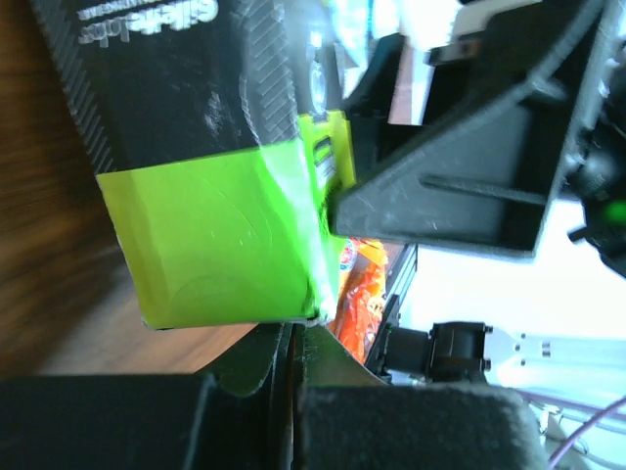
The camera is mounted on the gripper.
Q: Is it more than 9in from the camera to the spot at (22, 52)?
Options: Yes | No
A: No
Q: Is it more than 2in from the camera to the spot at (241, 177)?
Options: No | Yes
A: Yes
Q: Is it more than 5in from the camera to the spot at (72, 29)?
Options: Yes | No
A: No
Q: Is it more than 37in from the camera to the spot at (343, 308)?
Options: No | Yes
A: No
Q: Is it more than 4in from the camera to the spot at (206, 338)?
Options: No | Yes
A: Yes
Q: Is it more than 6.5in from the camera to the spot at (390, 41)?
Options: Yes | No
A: Yes
